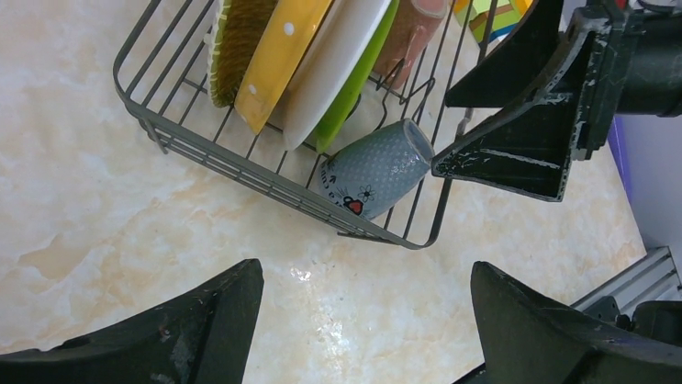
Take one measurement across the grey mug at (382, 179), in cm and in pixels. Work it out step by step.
Actual span ~ 6.1 cm
Edges: (356, 140), (397, 201)
Apparent span = sqrt((397 - 356)**2 + (201 - 140)**2) = 73 px
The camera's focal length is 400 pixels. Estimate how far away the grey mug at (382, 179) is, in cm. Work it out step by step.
Distance = focal length * actual span / apparent span = 400 * 6.1 / 73 = 33.4 cm
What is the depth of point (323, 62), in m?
0.244
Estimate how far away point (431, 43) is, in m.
0.519
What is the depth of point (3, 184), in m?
0.284
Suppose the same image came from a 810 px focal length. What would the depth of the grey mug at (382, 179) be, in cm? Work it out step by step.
Distance = focal length * actual span / apparent span = 810 * 6.1 / 73 = 67.7 cm
